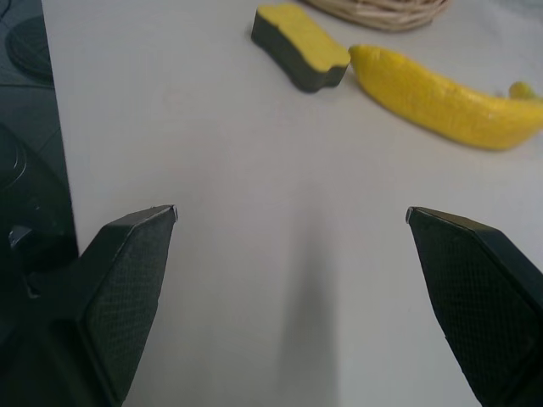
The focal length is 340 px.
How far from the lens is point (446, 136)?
0.231 m

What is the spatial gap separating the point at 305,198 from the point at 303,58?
0.095 metres

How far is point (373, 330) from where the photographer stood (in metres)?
0.135

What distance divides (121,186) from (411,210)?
12.0cm

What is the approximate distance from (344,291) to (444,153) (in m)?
0.135

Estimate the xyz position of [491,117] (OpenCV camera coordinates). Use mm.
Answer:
(142, -54, 210)

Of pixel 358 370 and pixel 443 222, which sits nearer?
pixel 443 222

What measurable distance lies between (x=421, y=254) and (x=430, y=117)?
157mm

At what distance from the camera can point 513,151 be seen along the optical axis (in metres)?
0.240

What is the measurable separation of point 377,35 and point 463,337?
0.907 ft

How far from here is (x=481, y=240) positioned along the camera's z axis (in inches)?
2.71

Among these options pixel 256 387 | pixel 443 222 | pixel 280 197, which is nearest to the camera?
pixel 443 222

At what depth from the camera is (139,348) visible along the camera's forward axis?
0.240ft

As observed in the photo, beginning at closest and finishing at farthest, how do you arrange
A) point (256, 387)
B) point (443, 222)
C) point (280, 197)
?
point (443, 222), point (256, 387), point (280, 197)

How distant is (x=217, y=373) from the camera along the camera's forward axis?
11.1cm

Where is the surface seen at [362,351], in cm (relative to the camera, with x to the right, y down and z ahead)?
(3.7, 5.8, 13.0)

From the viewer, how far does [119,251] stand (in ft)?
0.211

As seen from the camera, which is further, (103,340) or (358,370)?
(358,370)

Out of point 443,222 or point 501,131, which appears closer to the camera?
point 443,222

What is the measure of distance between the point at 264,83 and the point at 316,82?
0.034m

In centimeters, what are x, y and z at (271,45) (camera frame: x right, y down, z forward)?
(0.3, -10.6, 22.5)

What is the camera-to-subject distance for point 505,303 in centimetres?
6.1

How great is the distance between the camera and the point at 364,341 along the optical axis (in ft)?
0.435
